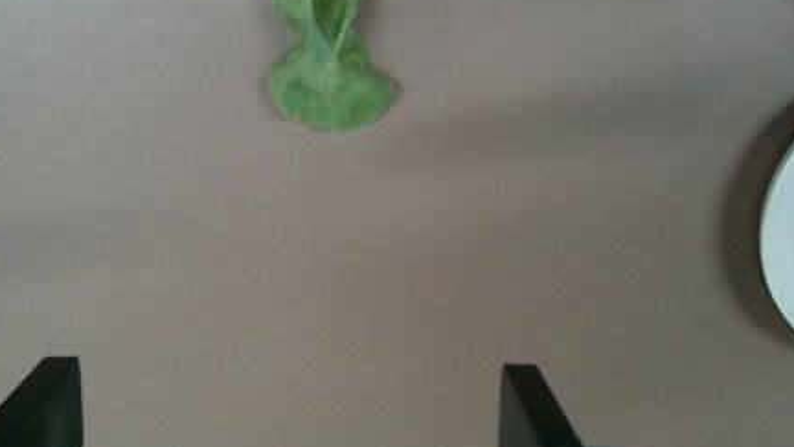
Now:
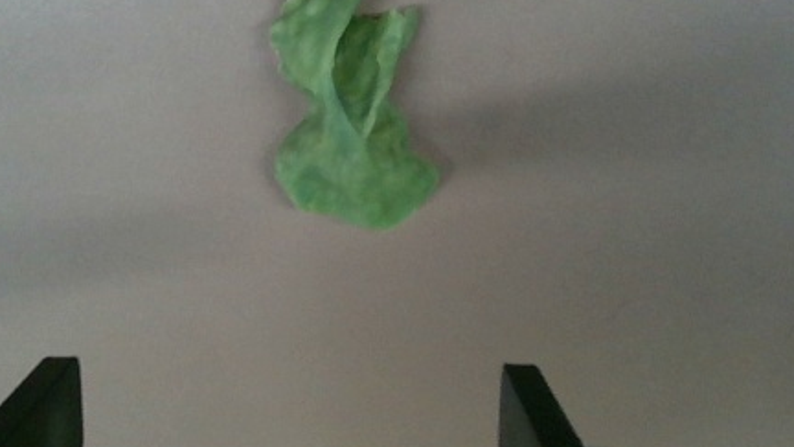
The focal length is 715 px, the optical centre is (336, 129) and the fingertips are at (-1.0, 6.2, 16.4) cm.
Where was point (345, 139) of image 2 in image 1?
[321, 53]
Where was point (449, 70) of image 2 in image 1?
[402, 12]
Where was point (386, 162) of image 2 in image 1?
[353, 74]
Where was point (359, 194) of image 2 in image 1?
[332, 97]
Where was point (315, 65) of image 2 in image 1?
out of view
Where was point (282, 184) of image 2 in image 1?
[273, 98]
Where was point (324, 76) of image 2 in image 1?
[306, 5]
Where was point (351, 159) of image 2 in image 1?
[326, 68]
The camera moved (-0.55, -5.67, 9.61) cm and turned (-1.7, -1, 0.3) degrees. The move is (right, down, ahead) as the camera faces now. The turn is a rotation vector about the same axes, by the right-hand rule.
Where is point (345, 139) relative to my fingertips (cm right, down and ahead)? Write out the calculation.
Same point in image 1: (321, 53)
Lens distortion: small
Corrected for the turn = (321, 53) rotated by (1.7, 1, -0.3) degrees = (333, 32)
Shift in y = 32 - 139 = -107 px
Pixels from centre = 32 - 129 = -97 px
Depth = (focal length * move down - pixels from centre * move ahead) / shift = (715 * (-5.67) - (-97) * 9.61) / (-107) = (-4054.05 - (-932.17)) / (-107) = -3121.88 / (-107) = 29.2 cm
Right of the camera = (x - centre x) * depth / focal length = (345 - 336) * 29.2 / 715 = 0.4 cm
Down from the camera = (y - centre y) * depth / focal length = (139 - 129) * 29.2 / 715 = 0.4 cm
Offset = (right, down, depth) - fingertips = (0.4, 0.4, 29.2) - (-1.0, 6.2, 16.4) = (1.4, -5.8, 12.8) cm
Between the fingers? no
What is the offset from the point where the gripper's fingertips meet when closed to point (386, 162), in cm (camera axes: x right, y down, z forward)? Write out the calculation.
Same point in image 1: (353, 74)
Lens distortion: small
Corrected for the turn = (353, 74) rotated by (1.7, 1, -0.3) degrees = (365, 52)
Shift in y = 52 - 162 = -110 px
Pixels from centre = 52 - 129 = -77 px
Depth = (focal length * move down - pixels from centre * move ahead) / shift = (715 * (-5.67) - (-77) * 9.61) / (-110) = (-4054.05 - (-739.97)) / (-110) = -3314.08 / (-110) = 30.1 cm
Right of the camera = (x - centre x) * depth / focal length = (386 - 336) * 30.1 / 715 = 2.1 cm
Down from the camera = (y - centre y) * depth / focal length = (162 - 129) * 30.1 / 715 = 1.4 cm
Offset = (right, down, depth) - fingertips = (2.1, 1.4, 30.1) - (-1.0, 6.2, 16.4) = (3.1, -4.8, 13.7) cm
Between the fingers? no
